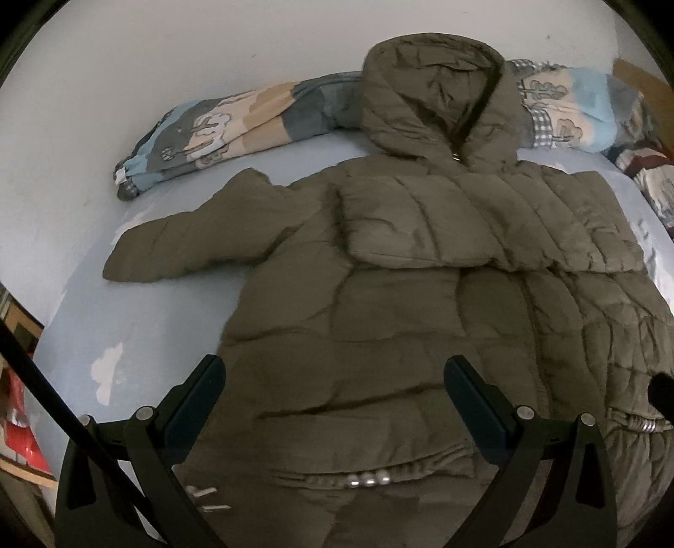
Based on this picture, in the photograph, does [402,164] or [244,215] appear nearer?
[244,215]

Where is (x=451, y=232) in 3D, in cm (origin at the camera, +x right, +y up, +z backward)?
(9.7, 4.2, -20.0)

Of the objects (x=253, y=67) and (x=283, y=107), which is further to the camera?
(x=253, y=67)

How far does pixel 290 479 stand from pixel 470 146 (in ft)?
1.513

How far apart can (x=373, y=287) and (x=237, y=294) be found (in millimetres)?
157

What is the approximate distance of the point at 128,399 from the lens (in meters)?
0.214

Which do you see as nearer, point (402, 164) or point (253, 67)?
point (402, 164)

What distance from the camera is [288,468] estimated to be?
5.25 inches

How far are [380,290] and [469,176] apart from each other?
0.200m

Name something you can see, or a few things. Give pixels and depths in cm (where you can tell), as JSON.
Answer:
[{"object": "olive quilted hooded jacket", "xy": [400, 304], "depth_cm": 18.9}, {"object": "white wall", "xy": [168, 55]}, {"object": "patterned pillow", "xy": [219, 126], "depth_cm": 52.9}, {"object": "pale blue bed sheet", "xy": [160, 320], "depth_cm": 28.0}]

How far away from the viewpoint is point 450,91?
316 mm

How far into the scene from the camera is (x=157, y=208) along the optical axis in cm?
50.8

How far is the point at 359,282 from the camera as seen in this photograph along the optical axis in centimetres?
21.1

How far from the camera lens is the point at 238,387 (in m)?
0.172

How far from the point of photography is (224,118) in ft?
1.770

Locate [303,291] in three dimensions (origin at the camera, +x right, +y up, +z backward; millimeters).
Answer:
(-26, -7, -216)

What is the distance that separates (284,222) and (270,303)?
0.099 metres

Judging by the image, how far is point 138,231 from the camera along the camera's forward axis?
0.393m
